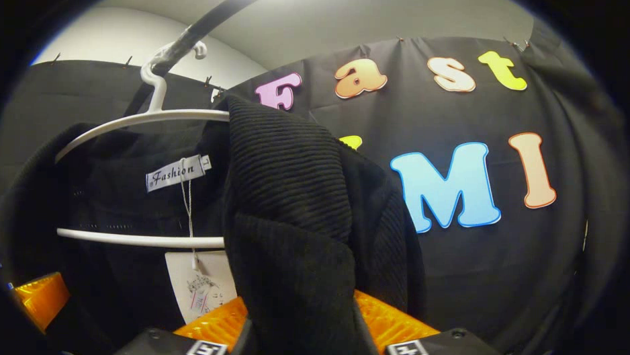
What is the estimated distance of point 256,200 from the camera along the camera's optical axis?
98mm

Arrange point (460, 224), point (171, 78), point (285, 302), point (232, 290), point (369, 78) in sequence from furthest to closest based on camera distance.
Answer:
point (171, 78) > point (369, 78) > point (460, 224) > point (232, 290) > point (285, 302)

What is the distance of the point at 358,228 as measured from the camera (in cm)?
12.4

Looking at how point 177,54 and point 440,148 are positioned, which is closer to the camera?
point 177,54

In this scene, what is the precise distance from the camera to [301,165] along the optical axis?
0.362ft

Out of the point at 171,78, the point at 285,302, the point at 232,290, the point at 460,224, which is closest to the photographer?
the point at 285,302

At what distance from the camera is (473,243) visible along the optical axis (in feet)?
1.702

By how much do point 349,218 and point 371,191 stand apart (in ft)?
0.111

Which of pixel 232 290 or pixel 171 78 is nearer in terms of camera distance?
pixel 232 290

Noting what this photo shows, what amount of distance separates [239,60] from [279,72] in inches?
64.99

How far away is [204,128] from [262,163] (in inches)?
2.64

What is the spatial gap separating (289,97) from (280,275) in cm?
97.9

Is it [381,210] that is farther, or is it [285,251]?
[381,210]

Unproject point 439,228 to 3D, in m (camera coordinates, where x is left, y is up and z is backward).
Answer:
(-0.396, -0.172, -0.581)

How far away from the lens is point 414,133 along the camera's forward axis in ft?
2.203

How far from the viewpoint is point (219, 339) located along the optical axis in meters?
0.060

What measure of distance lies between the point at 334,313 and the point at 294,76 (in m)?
1.105

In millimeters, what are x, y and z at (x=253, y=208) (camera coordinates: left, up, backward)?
(29, -16, -97)

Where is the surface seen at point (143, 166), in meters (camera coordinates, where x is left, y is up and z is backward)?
(0.126, 0.014, -0.123)

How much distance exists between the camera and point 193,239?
0.369ft

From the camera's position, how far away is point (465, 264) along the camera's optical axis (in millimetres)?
511

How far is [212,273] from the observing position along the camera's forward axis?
4.50 inches

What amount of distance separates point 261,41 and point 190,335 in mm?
2765
